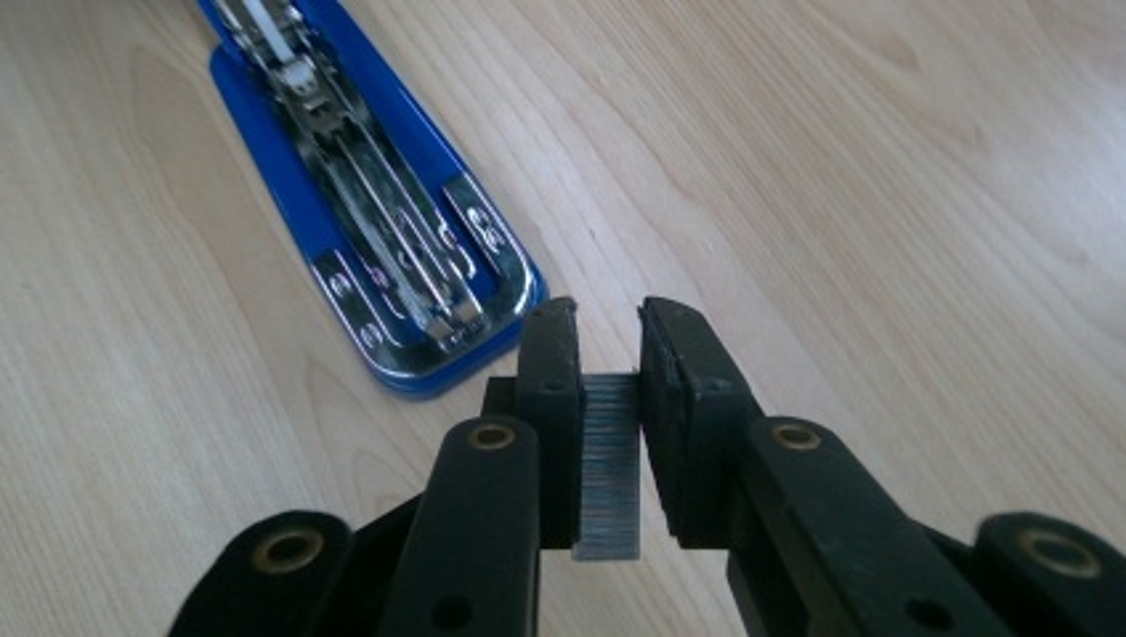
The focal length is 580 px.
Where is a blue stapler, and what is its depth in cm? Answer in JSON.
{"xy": [428, 277], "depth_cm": 16.6}
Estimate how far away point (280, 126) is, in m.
0.173
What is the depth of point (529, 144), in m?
0.190
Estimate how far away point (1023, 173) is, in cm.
19.0
